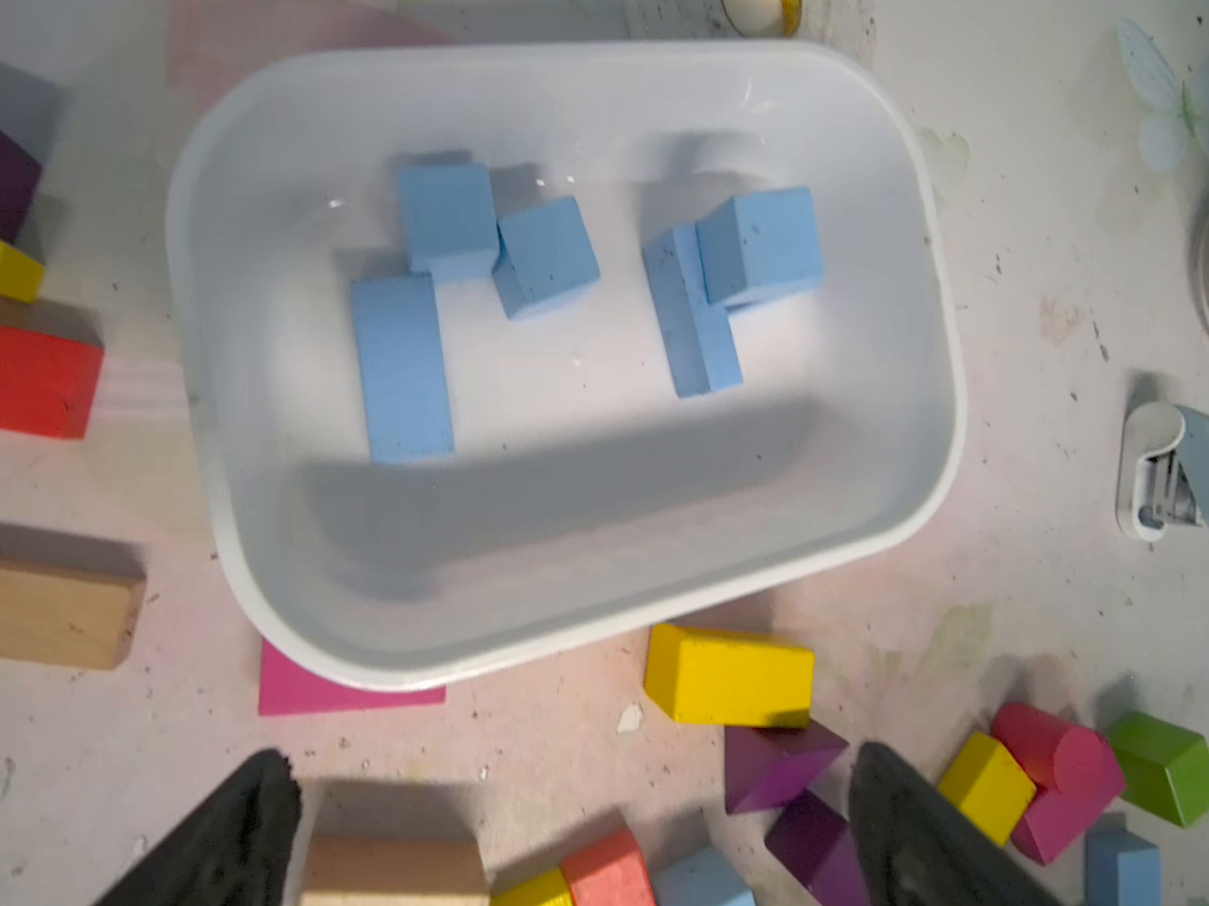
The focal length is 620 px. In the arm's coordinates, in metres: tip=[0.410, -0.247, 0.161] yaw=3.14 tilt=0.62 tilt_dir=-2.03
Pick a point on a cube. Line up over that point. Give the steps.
Cube: at (548, 268)
Spot straight below the gripper: (453, 580)
Gap right in the picture ≈ 0.029 m
Gap up in the picture ≈ 0.103 m
Picture right, in the arm's axes = (cos(yaw), sin(yaw)) = (cos(3.14), sin(3.14)) = (-1.000, 0.002)
Picture up, in the arm's axes = (-sin(yaw), cos(yaw)) = (-0.002, -1.000)
Move = gap right × picture right + gap up × picture up = 0.029 × (-1.000, 0.002) + 0.103 × (-0.002, -1.000) = (-0.029, -0.103) m
New position = tip + move = (0.410, -0.247) + (-0.029, -0.103) = (0.381, -0.350) m
Distance to move = √((-0.029)² + (-0.103)²) = 0.107 m
Lined up already (within 0.02 m)? 0.107 ≥ 0.02, so no
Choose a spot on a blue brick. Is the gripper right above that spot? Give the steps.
Blue brick: at (393, 303)
Spot straight below the gripper: (453, 580)
Gap right in the picture ≈ -0.022 m
Gap up in the picture ≈ 0.092 m
Picture right, in the arm's axes = (cos(yaw), sin(yaw)) = (cos(3.14), sin(3.14)) = (-1.000, 0.002)
Picture up, in the arm's axes = (-sin(yaw), cos(yaw)) = (-0.002, -1.000)
Move = gap right × picture right + gap up × picture up = -0.022 × (-1.000, 0.002) + 0.092 × (-0.002, -1.000) = (0.022, -0.092) m
New position = tip + move = (0.410, -0.247) + (0.022, -0.092) = (0.432, -0.339) m
Distance to move = √(0.022² + (-0.092)²) = 0.095 m
Lined up (within 0.02 m)? 0.095 ≥ 0.02, so no
